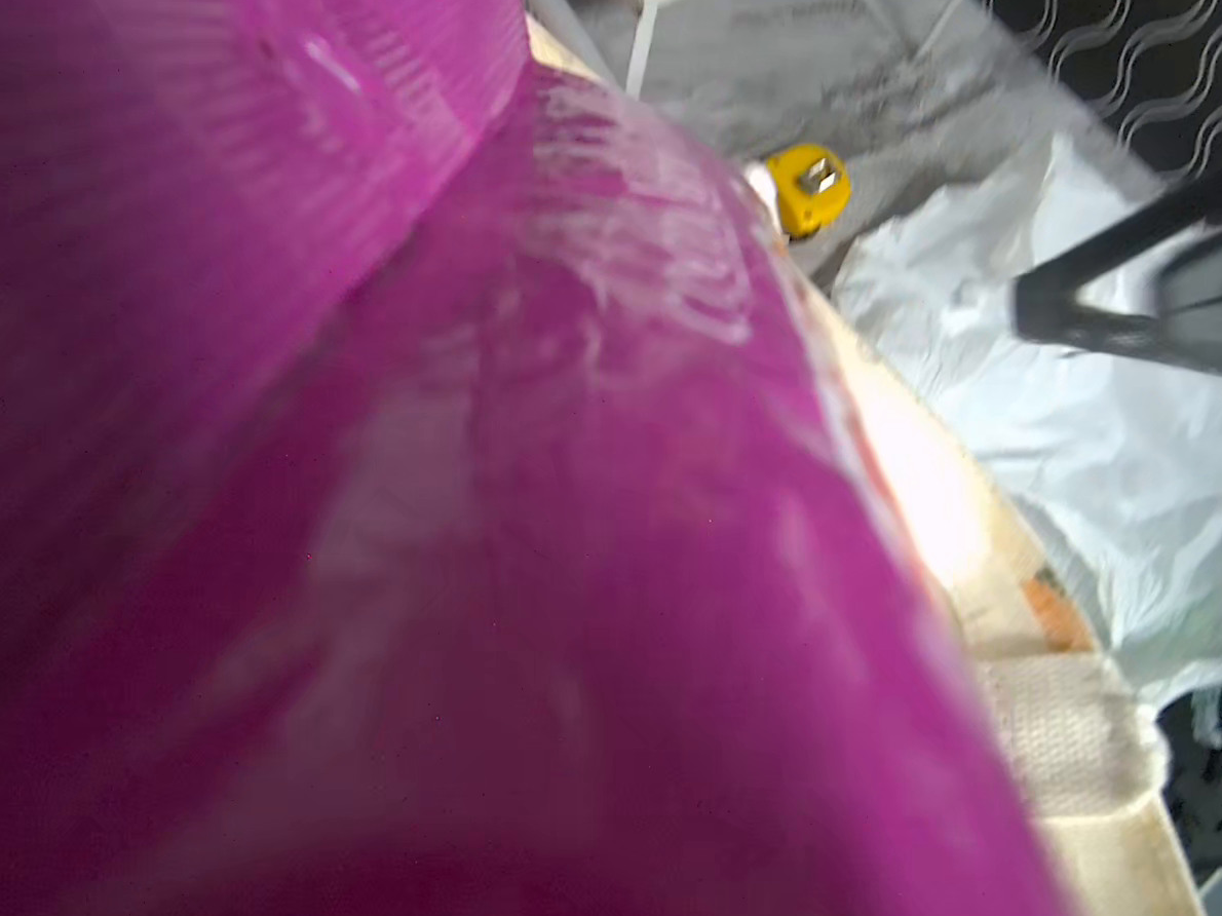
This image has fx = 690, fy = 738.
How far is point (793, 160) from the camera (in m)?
0.499
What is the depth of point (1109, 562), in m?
0.429
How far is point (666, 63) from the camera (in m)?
0.546
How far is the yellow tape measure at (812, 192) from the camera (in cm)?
49.2
